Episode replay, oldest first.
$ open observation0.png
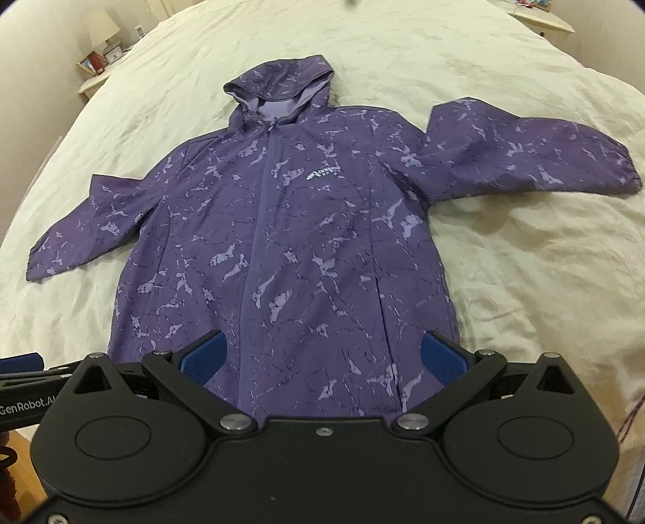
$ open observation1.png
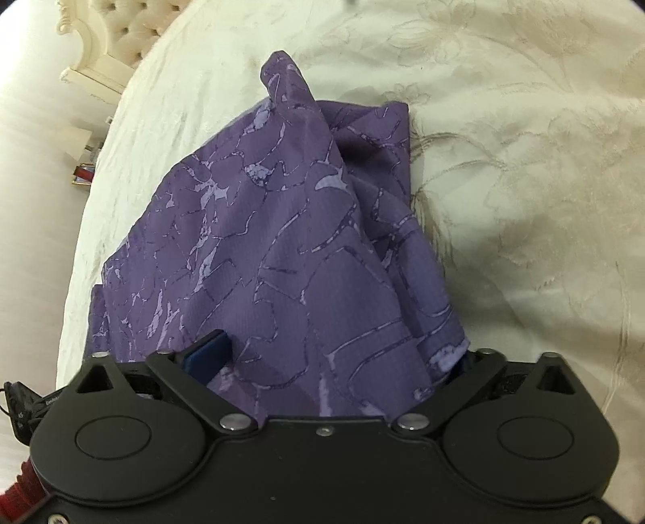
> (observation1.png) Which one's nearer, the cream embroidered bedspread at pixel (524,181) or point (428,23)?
cream embroidered bedspread at pixel (524,181)
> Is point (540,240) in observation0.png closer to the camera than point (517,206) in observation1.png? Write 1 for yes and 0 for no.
0
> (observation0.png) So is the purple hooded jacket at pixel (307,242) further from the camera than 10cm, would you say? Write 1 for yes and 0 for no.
1
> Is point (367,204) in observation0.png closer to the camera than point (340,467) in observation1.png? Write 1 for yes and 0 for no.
0
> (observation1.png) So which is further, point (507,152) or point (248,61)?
point (248,61)
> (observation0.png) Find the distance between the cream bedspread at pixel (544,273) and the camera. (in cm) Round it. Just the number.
27
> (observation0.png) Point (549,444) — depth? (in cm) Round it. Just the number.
4
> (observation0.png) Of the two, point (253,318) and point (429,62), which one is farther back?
point (429,62)
